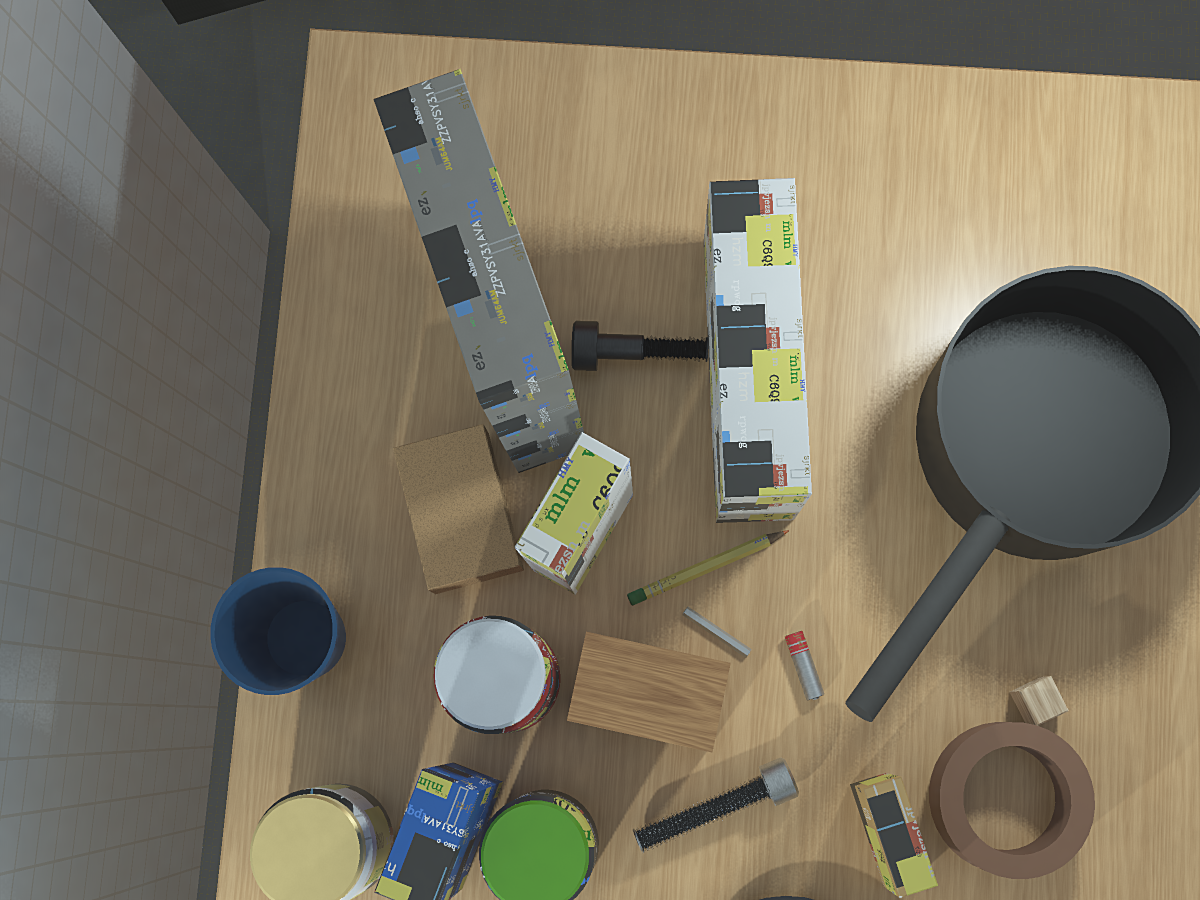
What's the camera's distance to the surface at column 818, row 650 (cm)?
125
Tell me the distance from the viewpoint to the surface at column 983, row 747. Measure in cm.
119
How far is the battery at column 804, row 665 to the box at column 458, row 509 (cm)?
28
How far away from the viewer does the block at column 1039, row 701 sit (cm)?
121
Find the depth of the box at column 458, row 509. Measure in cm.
123
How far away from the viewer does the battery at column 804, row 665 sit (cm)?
124
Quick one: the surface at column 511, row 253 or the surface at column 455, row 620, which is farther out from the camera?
surface at column 455, row 620
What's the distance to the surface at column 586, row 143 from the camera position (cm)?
132
